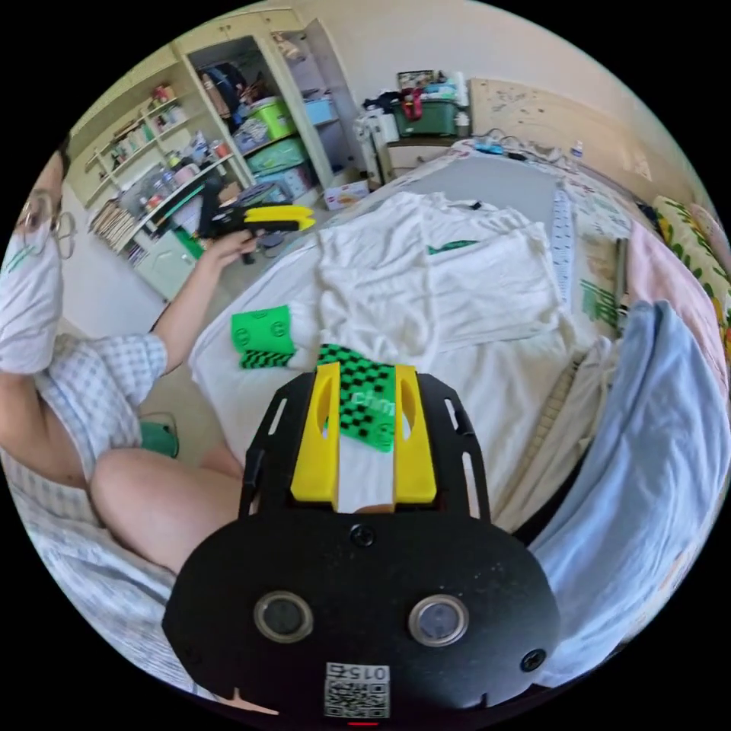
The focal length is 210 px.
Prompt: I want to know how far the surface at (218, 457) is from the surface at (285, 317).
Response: approximately 25.8 cm

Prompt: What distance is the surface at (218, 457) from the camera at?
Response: approximately 28.8 cm

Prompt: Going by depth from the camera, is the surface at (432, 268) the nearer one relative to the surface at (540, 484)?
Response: no

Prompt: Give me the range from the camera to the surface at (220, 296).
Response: approximately 168.8 cm

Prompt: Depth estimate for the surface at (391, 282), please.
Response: approximately 35.4 cm

